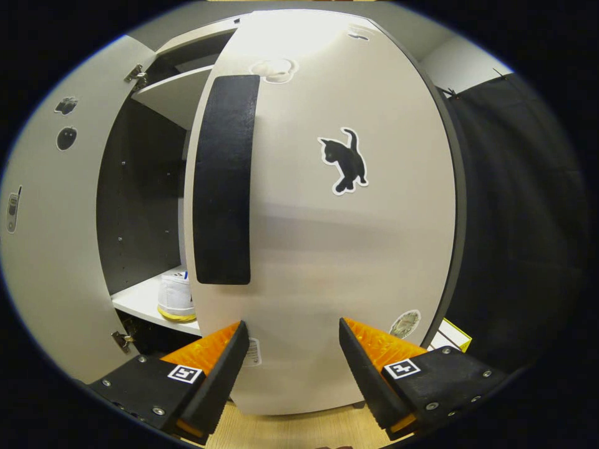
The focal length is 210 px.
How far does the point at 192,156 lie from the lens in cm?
11.1

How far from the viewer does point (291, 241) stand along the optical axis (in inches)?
5.30

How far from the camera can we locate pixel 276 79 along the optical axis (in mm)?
123

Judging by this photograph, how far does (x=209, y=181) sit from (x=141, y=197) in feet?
1.20

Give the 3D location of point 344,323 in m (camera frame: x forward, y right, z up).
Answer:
(0.129, 0.035, -0.084)

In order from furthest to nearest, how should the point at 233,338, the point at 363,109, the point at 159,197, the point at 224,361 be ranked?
the point at 159,197 > the point at 363,109 > the point at 233,338 > the point at 224,361

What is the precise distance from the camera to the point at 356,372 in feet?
0.26

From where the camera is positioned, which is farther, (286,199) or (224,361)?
(286,199)

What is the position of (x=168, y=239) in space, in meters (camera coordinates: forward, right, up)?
(0.434, -0.339, -0.043)

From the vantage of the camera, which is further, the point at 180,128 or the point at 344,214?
the point at 180,128

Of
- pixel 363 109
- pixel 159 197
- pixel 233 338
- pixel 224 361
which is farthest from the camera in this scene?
pixel 159 197

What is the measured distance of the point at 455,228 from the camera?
160 millimetres

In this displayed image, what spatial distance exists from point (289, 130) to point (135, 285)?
1.425 ft

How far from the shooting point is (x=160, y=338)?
12.23 inches

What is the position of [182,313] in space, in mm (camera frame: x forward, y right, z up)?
(202, -151, -132)

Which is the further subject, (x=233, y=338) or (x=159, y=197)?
(x=159, y=197)

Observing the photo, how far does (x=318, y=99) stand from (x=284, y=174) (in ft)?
0.26

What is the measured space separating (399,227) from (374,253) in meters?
0.03

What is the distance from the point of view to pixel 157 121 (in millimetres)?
329

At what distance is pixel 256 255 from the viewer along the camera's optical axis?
13.1cm

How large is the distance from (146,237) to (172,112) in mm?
355

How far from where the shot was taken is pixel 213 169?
0.11 m

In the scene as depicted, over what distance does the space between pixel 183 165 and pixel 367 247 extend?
1.812 ft
